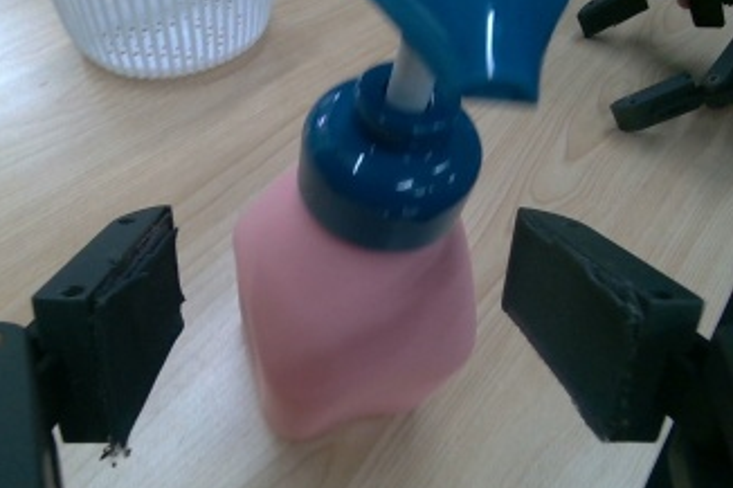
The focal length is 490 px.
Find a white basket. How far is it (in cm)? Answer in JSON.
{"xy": [158, 25], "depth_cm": 25.8}
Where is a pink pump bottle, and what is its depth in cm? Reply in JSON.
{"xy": [356, 329], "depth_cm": 13.2}
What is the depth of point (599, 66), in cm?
33.6
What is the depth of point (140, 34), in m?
0.259
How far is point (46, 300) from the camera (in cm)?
7.1
